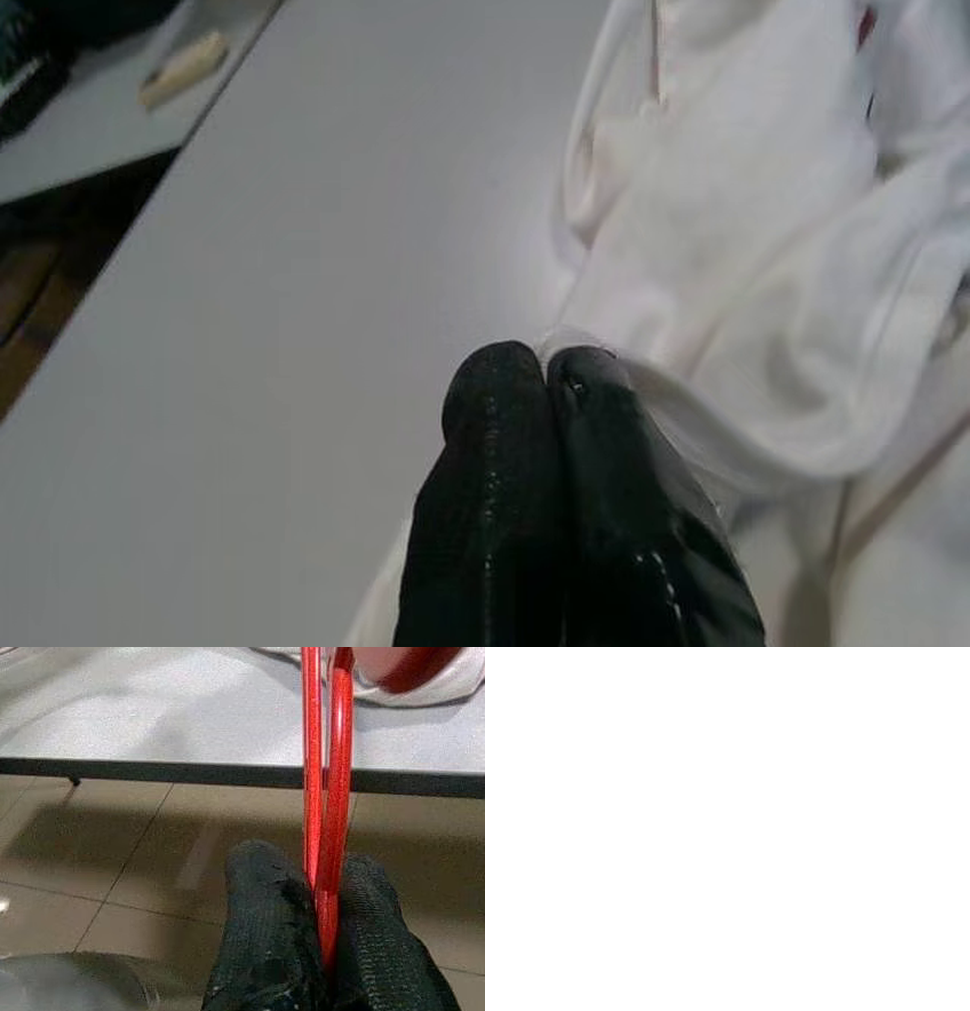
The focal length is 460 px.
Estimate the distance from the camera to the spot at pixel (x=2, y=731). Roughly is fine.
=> approximately 348 mm
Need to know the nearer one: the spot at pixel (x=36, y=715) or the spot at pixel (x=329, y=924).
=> the spot at pixel (x=329, y=924)
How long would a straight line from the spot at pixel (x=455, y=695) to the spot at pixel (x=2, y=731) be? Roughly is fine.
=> approximately 306 mm
